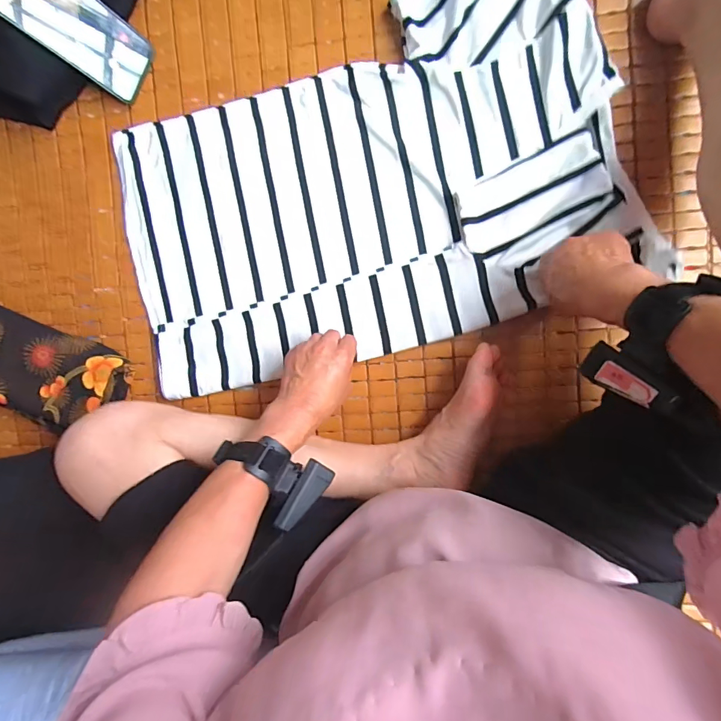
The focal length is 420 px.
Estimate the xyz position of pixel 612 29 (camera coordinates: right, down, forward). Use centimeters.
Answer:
(28.2, -36.6, 48.5)

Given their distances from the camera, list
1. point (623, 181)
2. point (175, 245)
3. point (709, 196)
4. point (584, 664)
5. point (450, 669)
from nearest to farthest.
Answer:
1. point (584, 664)
2. point (450, 669)
3. point (709, 196)
4. point (623, 181)
5. point (175, 245)

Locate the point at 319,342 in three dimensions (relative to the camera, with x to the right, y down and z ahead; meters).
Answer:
(-0.043, -0.018, 0.457)

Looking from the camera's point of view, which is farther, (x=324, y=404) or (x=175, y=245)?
(x=175, y=245)

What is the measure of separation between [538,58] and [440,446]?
444mm

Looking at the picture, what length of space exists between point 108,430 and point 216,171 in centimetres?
33.6

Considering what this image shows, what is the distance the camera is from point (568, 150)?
47.6 cm

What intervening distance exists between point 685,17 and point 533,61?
0.141 m

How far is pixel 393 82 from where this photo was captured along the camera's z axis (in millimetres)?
506

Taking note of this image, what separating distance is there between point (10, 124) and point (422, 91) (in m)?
0.533

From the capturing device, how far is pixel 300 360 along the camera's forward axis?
0.443 metres

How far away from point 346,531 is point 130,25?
63.7cm

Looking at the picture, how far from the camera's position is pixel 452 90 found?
19.61 inches

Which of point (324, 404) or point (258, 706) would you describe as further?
point (324, 404)

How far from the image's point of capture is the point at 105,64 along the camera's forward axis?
20.48 inches

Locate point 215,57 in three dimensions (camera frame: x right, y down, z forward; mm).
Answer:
(-181, -376, 550)

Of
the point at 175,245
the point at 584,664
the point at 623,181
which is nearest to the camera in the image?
the point at 584,664

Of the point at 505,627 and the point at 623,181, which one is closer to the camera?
the point at 505,627

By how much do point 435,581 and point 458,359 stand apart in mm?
302

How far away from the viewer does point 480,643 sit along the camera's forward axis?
0.630 feet

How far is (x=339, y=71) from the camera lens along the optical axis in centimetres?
51.6

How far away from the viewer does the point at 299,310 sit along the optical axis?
0.525 m

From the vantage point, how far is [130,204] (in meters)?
0.555
